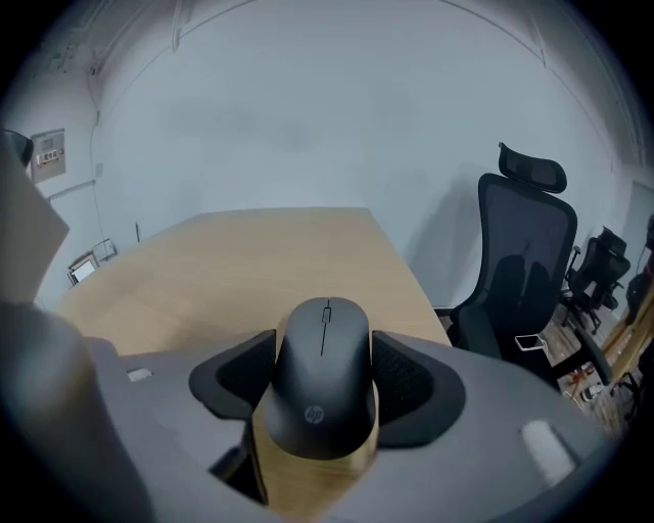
Operator: Less than 36 centimetres between the lens and the surface at 311,140?
Robot: nope
Operator: Depth to the surface at 376,211, please. Report lengths in cm. A rough figure will do.
Robot: 67 centimetres
Operator: What's the camera depth reading for the surface at 428,245 (cm)? A rough figure will do.
Robot: 71 centimetres
Operator: Find the depth of the surface at 301,231. Report lengths in cm. A rough figure will do.
Robot: 41 centimetres
Operator: Checking: how far is the surface at 215,188 from my camera right now (cm)? A rough figure will do.
Robot: 69 centimetres
Operator: Q: distance between the surface at 215,188 and the surface at 387,122 (cm)? A rough figure will do.
Robot: 89 centimetres
Operator: Guess how far the surface at 340,158 is from the lens. Report lengths in cm. A rough figure will do.
Robot: 59 centimetres
